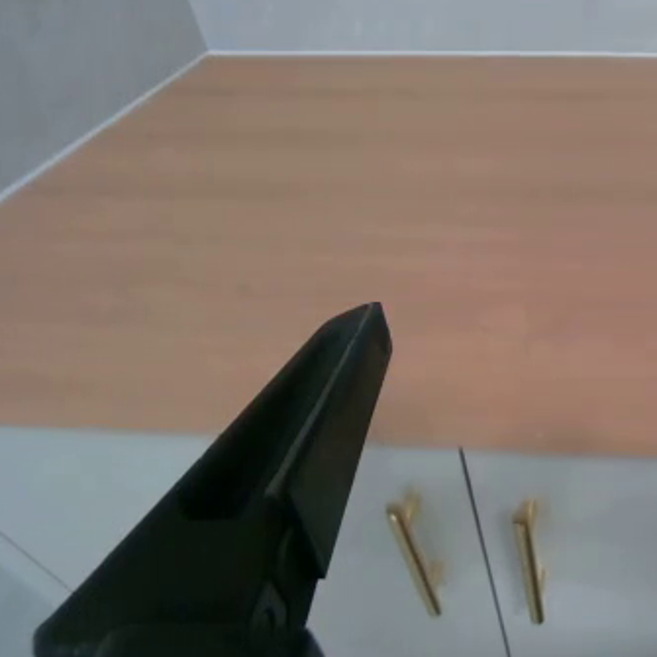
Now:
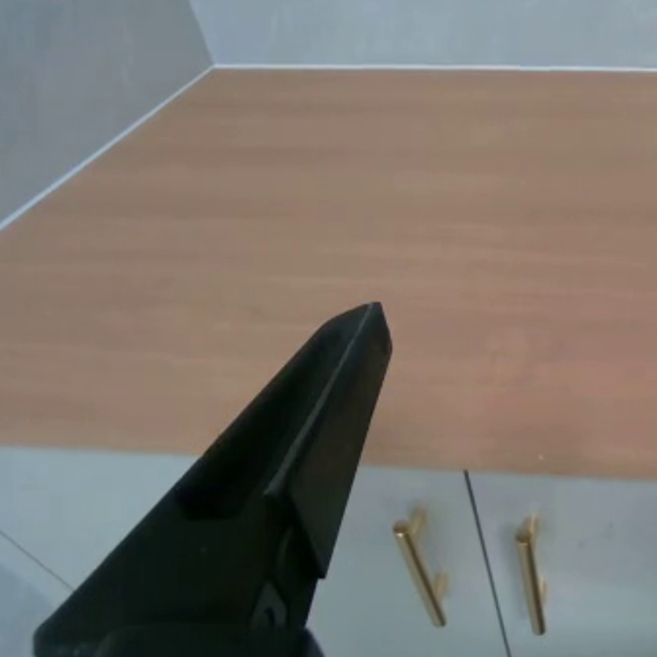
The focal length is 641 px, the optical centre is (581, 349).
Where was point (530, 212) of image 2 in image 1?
[529, 194]
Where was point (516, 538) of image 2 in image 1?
[514, 521]
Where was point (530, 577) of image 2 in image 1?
[529, 565]
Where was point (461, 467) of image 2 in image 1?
[456, 445]
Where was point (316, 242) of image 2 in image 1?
[310, 224]
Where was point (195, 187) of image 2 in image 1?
[187, 170]
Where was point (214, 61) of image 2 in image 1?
[208, 48]
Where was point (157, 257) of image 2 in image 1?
[148, 240]
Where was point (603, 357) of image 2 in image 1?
[603, 338]
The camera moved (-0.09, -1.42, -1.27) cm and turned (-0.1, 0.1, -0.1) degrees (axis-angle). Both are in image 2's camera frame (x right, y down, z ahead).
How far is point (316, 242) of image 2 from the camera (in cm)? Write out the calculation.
Same point in image 1: (310, 224)
Lens distortion: small
Corrected for the turn = (310, 224) rotated by (0.1, -0.1, 0.1) degrees = (309, 222)
Parallax in y = 222 - 242 = -20 px
Pixels from centre = 222 - 349 = -127 px
Depth = (focal length * move down - pixels from centre * move ahead) / parallax = (641 * (-1.42) - (-127) * (-1.27)) / (-20) = (-910.22 - 161.29) / (-20) = -1071.51 / (-20) = 53.6 cm
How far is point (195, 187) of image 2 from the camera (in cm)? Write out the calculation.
Same point in image 1: (187, 170)
Lens distortion: small
Corrected for the turn = (187, 170) rotated by (0.1, -0.1, 0.1) degrees = (186, 168)
Parallax in y = 168 - 187 = -19 px
Pixels from centre = 168 - 349 = -181 px
Depth = (focal length * move down - pixels from centre * move ahead) / parallax = (641 * (-1.42) - (-181) * (-1.27)) / (-19) = (-910.22 - 229.87) / (-19) = -1140.09 / (-19) = 60.0 cm
